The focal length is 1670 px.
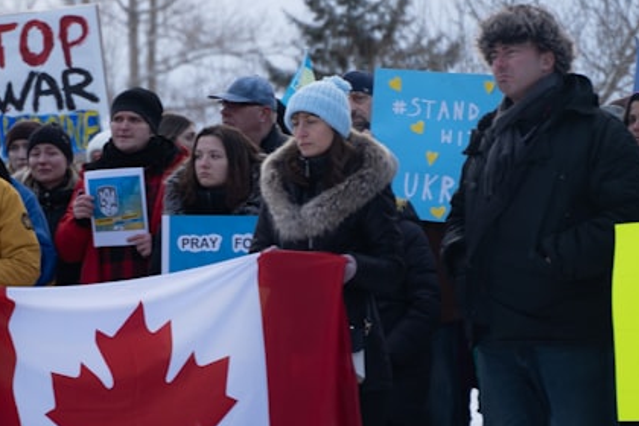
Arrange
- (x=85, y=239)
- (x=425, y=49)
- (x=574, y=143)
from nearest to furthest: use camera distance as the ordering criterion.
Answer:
(x=574, y=143), (x=85, y=239), (x=425, y=49)

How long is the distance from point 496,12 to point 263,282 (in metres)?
1.48

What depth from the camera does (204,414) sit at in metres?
7.10

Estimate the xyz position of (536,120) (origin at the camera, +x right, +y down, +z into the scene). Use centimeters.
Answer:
(83, -36, 650)

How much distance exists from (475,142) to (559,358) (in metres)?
0.99

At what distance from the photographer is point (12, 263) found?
24.2 ft

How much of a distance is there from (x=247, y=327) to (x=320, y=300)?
0.35m

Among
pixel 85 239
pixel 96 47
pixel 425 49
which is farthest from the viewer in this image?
pixel 425 49

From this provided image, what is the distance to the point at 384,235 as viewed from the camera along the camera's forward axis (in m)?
6.96

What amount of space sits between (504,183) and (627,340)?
0.78 metres

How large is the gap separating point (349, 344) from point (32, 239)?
158cm

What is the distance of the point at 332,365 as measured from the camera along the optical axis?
693 centimetres

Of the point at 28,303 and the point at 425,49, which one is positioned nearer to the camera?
the point at 28,303

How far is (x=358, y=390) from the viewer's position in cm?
692

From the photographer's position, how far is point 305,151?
6.95m

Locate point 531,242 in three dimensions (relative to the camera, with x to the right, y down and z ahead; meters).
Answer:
(0.80, 0.11, 6.44)

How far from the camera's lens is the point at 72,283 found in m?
9.06

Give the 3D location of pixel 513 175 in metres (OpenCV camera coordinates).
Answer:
(0.74, -0.14, 6.47)

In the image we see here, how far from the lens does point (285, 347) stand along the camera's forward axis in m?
7.02

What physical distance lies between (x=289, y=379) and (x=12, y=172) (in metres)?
3.56

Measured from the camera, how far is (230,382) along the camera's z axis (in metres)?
7.10

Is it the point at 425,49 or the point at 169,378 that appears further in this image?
the point at 425,49

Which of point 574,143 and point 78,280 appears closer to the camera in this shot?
point 574,143
